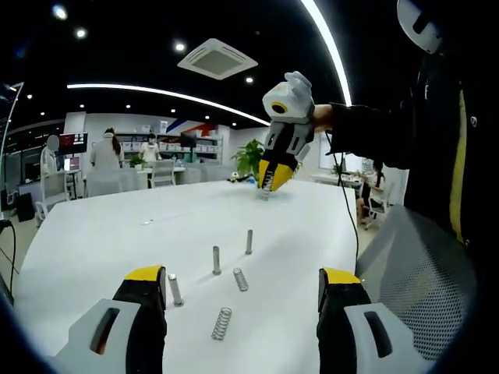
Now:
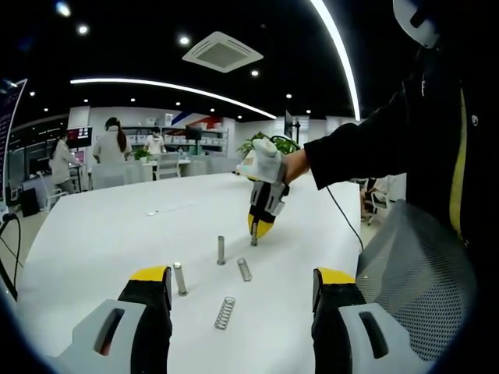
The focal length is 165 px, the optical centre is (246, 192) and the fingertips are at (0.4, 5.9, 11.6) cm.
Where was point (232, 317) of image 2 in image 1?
[230, 328]
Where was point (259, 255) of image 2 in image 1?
[255, 265]
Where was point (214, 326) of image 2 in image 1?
[211, 336]
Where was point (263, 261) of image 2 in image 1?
[259, 270]
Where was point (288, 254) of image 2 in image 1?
[285, 262]
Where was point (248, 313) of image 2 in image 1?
[246, 324]
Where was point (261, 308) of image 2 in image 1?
[258, 318]
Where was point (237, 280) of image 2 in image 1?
[233, 291]
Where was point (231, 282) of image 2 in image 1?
[228, 292]
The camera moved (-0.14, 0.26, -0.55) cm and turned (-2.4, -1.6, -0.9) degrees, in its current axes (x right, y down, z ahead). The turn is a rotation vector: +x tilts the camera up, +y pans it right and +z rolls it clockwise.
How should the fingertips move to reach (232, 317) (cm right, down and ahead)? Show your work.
Match in image 1: (230, 328)
Lens distortion: too large to triangulate
Estimated depth ≈ 17.4 cm
Right of the camera ≈ -1.8 cm
Down from the camera ≈ 16.8 cm
Offset = (right, down, depth) - fingertips = (-1.8, 16.8, 17.4) - (0.4, 5.9, 11.6) = (-2.2, 10.9, 5.8) cm
Would closing now pinch that exact spot? no
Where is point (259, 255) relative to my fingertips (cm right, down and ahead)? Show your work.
Match in image 1: (255, 265)
Lens distortion: small
With the camera's turn undone = (255, 265) rotated by (2.4, 1.6, 0.9) degrees = (258, 257)
Disparity in y = 257 - 255 = 2 px, too small to triangulate
Estimated depth ≈ 32.7 cm
Right of the camera ≈ 2.8 cm
Down from the camera ≈ 13.2 cm
Offset = (right, down, depth) - fingertips = (2.8, 13.2, 32.7) - (0.4, 5.9, 11.6) = (2.4, 7.3, 21.1) cm
Would closing now pinch that exact spot? no
